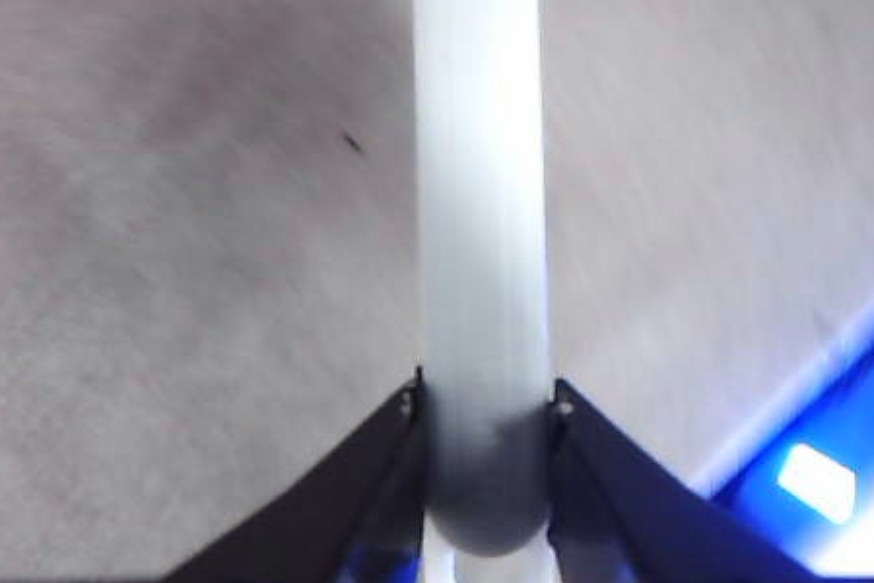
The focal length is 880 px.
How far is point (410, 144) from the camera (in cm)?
27.9
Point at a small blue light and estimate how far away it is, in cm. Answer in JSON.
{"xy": [814, 479], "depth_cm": 26.4}
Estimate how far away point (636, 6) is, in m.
0.281
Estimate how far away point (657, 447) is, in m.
0.267
